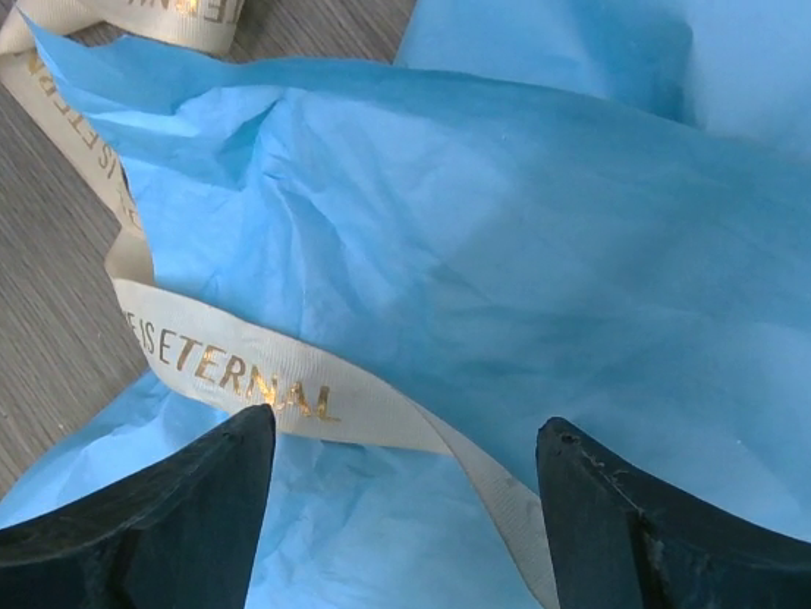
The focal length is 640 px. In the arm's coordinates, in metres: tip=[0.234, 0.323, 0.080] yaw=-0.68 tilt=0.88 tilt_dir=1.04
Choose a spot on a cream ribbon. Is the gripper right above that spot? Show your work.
Cream ribbon: pixel (386, 421)
Where the gripper would land: (405, 423)
Offset right in the picture ~ -0.005 m
Offset up in the picture ~ 0.000 m
Picture right, in the arm's axes = (cos(yaw), sin(yaw)) = (cos(-0.68), sin(-0.68)) = (0.778, -0.629)
Picture up, in the arm's axes = (-sin(yaw), cos(yaw)) = (0.629, 0.778)
Move = offset right * picture right + offset up * picture up = -0.005 * (0.778, -0.629) + 0.000 * (0.629, 0.778) = (-0.004, 0.003) m
Goal = tip + move = (0.234, 0.323) + (-0.004, 0.003) = (0.230, 0.326) m
Distance to move = sqrt((-0.004)**2 + 0.003**2) = 0.005 m
Lined up (within 0.02 m)? 0.005 < 0.02, so yes
